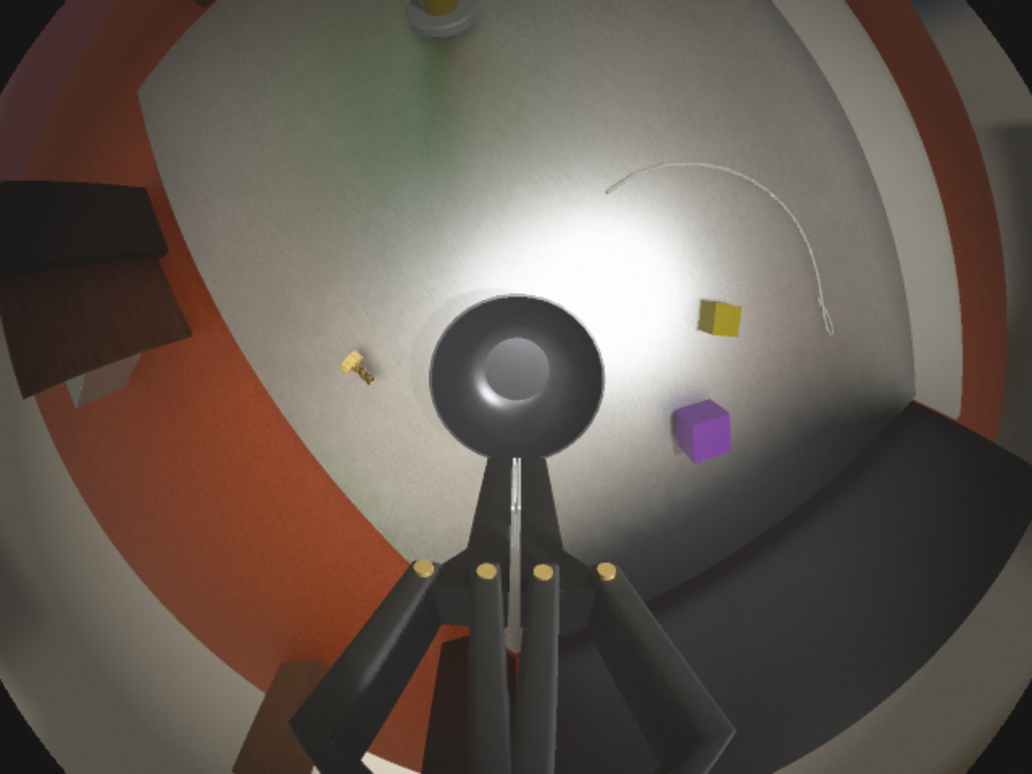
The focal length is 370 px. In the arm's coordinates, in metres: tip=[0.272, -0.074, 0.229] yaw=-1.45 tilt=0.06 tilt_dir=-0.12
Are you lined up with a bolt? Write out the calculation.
Bolt: at (357, 366)
Spot straight below the gripper: (515, 341)
Gap right in the image ≈ -0.182 m
Gap up in the image ≈ -0.026 m
Image right, in the arm's axes = (cos(yaw), sin(yaw)) = (cos(-1.45), sin(-1.45)) = (0.121, -0.993)
Image up, in the arm's axes = (-sin(yaw), cos(yaw)) = (0.993, 0.121)
Move = gap right × image right + gap up × image up = -0.182 × (0.121, -0.993) + (-0.026) × (0.993, 0.121) = (-0.048, 0.178) m
Target = tip + move = (0.272, -0.074) + (-0.048, 0.178) = (0.224, 0.104) m
Distance to move = √((-0.048)² + 0.178²) = 0.184 m
Lined up (within 0.02 m)? 0.184 ≥ 0.02, so no
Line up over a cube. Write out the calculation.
Cube: at (719, 318)
Spot straight below the gripper: (515, 341)
Gap right in the image ≈ 0.231 m
Gap up in the image ≈ 0.041 m
Image right, in the arm's axes = (cos(yaw), sin(yaw)) = (cos(-1.45), sin(-1.45)) = (0.121, -0.993)
Image up, in the arm's axes = (-sin(yaw), cos(yaw)) = (0.993, 0.121)
Move = gap right × image right + gap up × image up = 0.231 × (0.121, -0.993) + 0.041 × (0.993, 0.121) = (0.069, -0.224) m
Target = tip + move = (0.272, -0.074) + (0.069, -0.224) = (0.341, -0.298) m
Distance to move = √(0.069² + (-0.224)²) = 0.234 m
Already lined up (within 0.02 m)? 0.234 ≥ 0.02, so no
